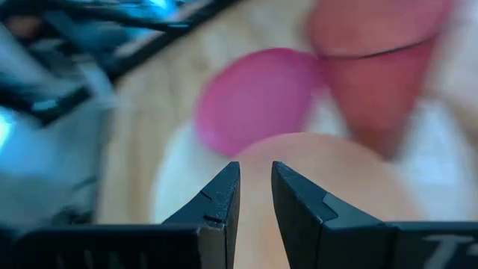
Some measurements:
**Question:** Quick one: is the pink tumbler leftward of the tool tip? Return a boolean.
**Answer:** false

**Question:** If the end effector travels 3 in straight along where it's pointed, does it stop short of the pink tumbler? Return a boolean.
**Answer:** true

